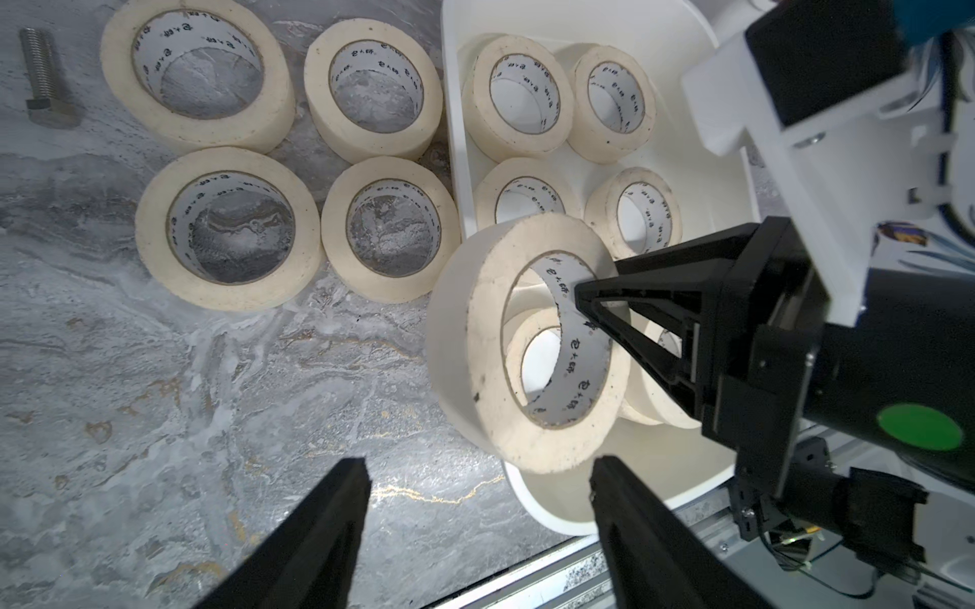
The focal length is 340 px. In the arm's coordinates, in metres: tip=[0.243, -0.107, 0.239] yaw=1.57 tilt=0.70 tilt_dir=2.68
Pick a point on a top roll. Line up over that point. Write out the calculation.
Top roll: at (154, 30)
Spot straight below the gripper: (393, 383)
Gap right in the picture ≈ -0.182 m
Gap up in the picture ≈ 0.246 m
Picture right, in the arm's axes = (cos(yaw), sin(yaw)) = (cos(1.57), sin(1.57)) = (0.001, 1.000)
Picture up, in the arm's axes = (-sin(yaw), cos(yaw)) = (-1.000, 0.001)
Move = gap right · picture right + gap up · picture up = -0.182 · (0.001, 1.000) + 0.246 · (-1.000, 0.001) = (-0.246, -0.182) m
Goal = tip + move = (0.243, -0.107) + (-0.246, -0.182) = (-0.003, -0.289) m
Distance to move = √((-0.246)² + (-0.182)²) = 0.306 m
Lined up to begin with (within 0.02 m)? 0.306 ≥ 0.02, so no
